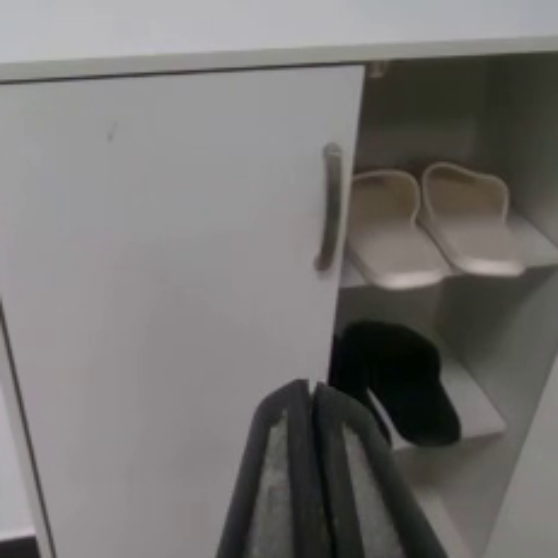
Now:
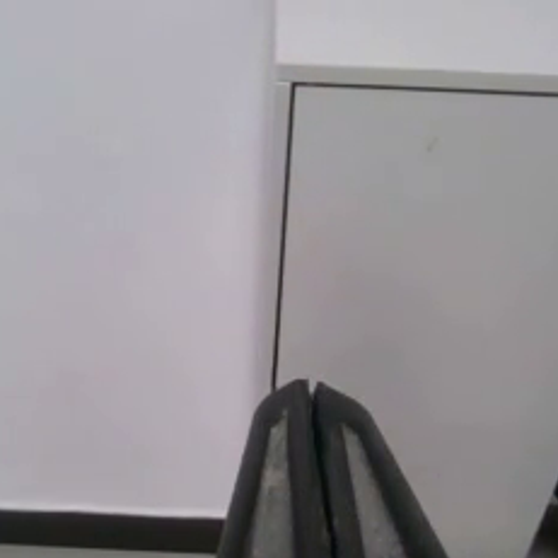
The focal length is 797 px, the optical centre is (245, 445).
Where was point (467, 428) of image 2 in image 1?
[222, 404]
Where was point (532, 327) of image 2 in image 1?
[257, 296]
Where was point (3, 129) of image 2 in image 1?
out of view
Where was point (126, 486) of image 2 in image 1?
out of view
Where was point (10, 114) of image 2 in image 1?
out of view
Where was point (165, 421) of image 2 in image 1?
out of view
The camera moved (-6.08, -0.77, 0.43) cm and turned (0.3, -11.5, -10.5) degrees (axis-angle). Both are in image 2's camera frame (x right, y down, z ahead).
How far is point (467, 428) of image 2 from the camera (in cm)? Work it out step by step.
Same point in image 1: (222, 404)
Lens distortion: small
With the camera's turn undone = (222, 404) rotated by (-0.3, 11.5, 10.5) degrees = (390, 419)
Parallax in x = 390 - 467 = -77 px
Pixels from centre = 390 - 245 = 145 px
Depth = (focal length · move right - pixels from centre · move ahead) / parallax = (797 · (-6.08) - 145 · 0.43) / (-77) = (-4845.76 - 62.35) / (-77) = -4908.11 / (-77) = 63.7 cm
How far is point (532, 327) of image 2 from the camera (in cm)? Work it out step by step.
Same point in image 1: (257, 296)
Lens distortion: small
With the camera's turn undone = (257, 296) rotated by (-0.3, 11.5, 10.5) degrees = (446, 316)
Parallax in x = 446 - 532 = -86 px
Pixels from centre = 446 - 245 = 201 px
Depth = (focal length · move right - pixels from centre · move ahead) / parallax = (797 · (-6.08) - 201 · 0.43) / (-86) = (-4845.76 - 86.43) / (-86) = -4932.19 / (-86) = 57.4 cm
